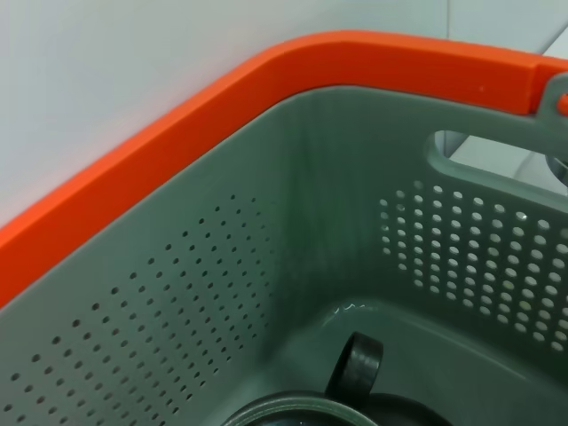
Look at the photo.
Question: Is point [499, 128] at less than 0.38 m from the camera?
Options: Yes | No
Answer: Yes

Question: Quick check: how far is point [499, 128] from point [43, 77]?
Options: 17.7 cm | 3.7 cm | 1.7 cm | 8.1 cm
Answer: 17.7 cm

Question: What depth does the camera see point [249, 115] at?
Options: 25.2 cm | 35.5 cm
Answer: 25.2 cm

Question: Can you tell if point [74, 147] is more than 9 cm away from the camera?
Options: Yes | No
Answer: Yes

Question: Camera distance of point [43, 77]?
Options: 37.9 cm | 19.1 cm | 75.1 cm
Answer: 19.1 cm

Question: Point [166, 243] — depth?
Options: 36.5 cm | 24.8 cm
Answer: 24.8 cm

